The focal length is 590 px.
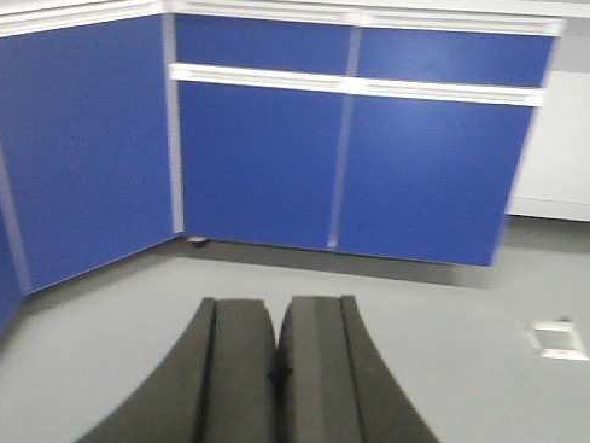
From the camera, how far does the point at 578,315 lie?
147.1 cm

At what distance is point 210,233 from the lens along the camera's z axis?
1.483 metres

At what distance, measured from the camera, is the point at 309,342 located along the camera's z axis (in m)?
0.105

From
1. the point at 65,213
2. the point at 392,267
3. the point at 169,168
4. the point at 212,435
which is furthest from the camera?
the point at 392,267

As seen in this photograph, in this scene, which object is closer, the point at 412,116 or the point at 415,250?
the point at 412,116

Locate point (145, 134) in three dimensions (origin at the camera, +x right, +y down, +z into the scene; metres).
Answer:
(-0.329, -0.191, 1.293)

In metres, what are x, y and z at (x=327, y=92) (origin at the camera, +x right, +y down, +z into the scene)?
(0.069, -0.274, 1.251)

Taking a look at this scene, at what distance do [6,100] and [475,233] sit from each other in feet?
3.406

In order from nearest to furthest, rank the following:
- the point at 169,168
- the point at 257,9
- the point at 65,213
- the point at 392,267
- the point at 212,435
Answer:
1. the point at 212,435
2. the point at 257,9
3. the point at 65,213
4. the point at 169,168
5. the point at 392,267

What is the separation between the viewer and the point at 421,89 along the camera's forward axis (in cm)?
123.3

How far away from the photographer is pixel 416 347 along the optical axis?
53.13 inches

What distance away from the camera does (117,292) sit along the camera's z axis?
1434 millimetres

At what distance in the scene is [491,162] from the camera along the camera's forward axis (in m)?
1.308

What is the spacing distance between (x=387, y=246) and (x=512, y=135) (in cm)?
38.5

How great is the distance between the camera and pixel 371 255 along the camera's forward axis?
4.887 ft

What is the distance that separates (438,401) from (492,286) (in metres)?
0.433

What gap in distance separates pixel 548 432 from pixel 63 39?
1.173 metres

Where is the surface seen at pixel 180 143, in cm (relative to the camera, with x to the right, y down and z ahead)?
(-26.3, -18.0, 135.0)

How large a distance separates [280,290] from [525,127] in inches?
26.48

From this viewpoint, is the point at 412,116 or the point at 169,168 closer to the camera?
the point at 412,116

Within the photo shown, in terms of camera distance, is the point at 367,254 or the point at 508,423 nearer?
the point at 508,423

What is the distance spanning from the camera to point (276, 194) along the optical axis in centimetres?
140.4

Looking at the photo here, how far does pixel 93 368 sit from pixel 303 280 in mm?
538
